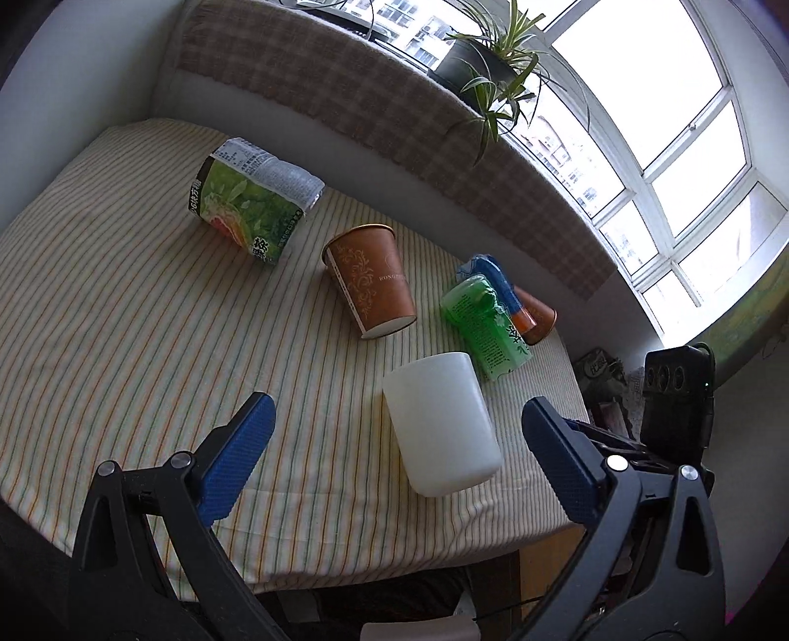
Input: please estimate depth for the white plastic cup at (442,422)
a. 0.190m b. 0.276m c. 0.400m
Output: a
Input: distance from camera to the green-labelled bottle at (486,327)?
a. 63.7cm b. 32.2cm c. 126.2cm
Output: b
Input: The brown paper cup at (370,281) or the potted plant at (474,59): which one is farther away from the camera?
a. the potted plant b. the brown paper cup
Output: a
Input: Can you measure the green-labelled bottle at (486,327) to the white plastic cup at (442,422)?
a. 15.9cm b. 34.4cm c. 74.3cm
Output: a
